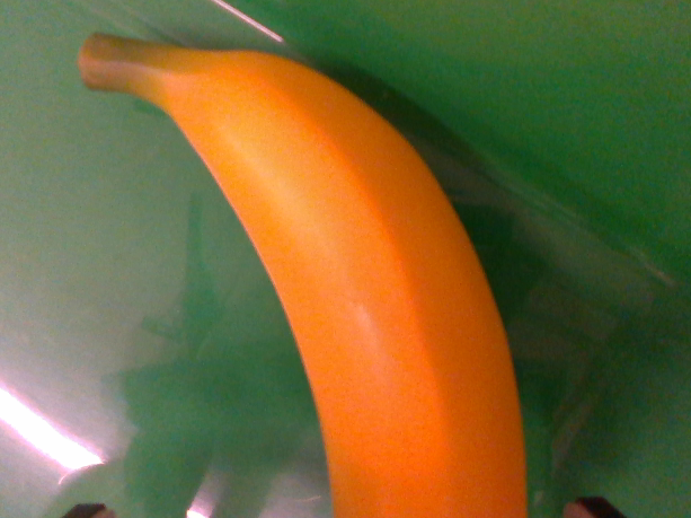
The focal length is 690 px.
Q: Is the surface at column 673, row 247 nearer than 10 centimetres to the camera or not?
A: no
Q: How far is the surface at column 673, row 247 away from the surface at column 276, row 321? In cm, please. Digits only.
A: 8.8
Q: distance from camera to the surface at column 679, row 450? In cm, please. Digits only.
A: 15.4
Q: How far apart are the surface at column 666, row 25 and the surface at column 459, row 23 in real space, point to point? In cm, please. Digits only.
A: 4.4
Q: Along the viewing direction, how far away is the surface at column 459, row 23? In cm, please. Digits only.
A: 14.6
